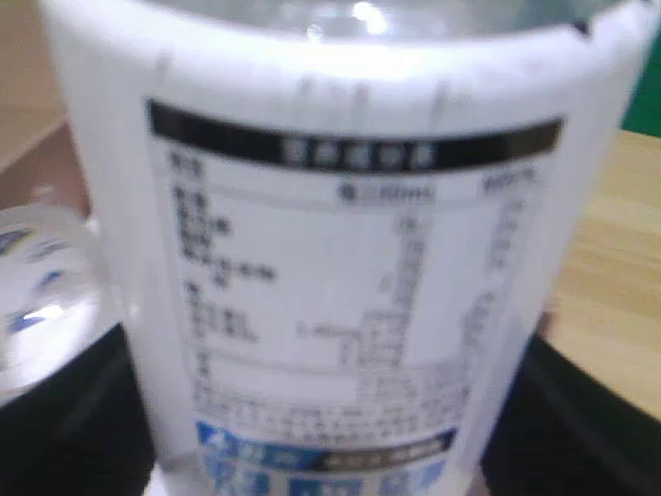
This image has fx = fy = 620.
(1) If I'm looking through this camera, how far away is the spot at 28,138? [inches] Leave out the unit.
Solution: 12.6
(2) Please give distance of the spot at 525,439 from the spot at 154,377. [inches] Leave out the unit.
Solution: 2.2
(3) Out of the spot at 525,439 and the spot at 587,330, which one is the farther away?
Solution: spot at 587,330
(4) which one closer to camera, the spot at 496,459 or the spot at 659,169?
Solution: spot at 496,459
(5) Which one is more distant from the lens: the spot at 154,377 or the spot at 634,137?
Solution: spot at 634,137
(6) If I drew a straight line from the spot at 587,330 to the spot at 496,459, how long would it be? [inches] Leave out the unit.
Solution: 10.1
